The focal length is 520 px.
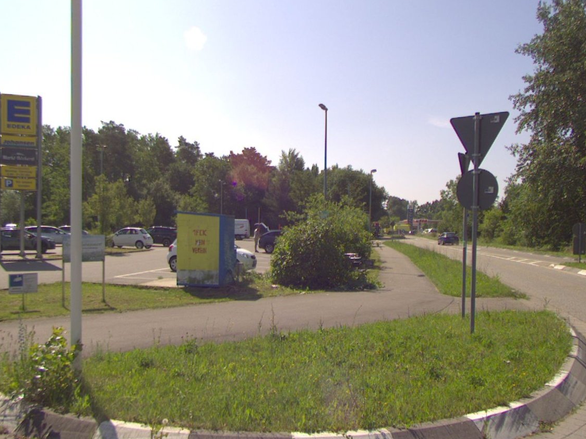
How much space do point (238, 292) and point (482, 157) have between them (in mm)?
8354

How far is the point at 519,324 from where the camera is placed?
8.35 meters

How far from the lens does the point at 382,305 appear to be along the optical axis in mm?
12187

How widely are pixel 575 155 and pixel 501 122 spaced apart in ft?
120

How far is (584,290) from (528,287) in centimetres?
145

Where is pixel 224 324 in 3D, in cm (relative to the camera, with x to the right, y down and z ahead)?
(-123, 181, 911)

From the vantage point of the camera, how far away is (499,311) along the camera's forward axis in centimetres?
994

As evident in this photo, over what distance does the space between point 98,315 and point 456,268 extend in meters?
15.5

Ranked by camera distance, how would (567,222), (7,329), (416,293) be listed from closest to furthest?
1. (7,329)
2. (416,293)
3. (567,222)

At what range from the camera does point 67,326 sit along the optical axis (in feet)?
28.5

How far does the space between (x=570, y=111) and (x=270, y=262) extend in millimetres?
38312

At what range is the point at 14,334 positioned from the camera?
789 centimetres

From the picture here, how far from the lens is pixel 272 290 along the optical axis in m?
15.7

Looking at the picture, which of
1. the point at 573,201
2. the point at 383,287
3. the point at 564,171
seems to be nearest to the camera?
the point at 383,287

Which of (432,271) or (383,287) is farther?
(432,271)

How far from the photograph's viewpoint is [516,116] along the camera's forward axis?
46.0 meters

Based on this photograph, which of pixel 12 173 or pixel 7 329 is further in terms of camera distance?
pixel 12 173

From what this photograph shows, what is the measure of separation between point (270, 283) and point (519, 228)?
117ft

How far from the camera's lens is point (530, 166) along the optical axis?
41.8 metres

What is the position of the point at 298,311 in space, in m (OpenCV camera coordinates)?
(0.11, 1.91, 11.11)

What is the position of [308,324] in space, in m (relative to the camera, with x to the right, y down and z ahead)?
(0.24, 1.75, 8.95)

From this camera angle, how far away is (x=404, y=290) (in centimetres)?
1600

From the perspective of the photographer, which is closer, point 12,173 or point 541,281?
point 541,281
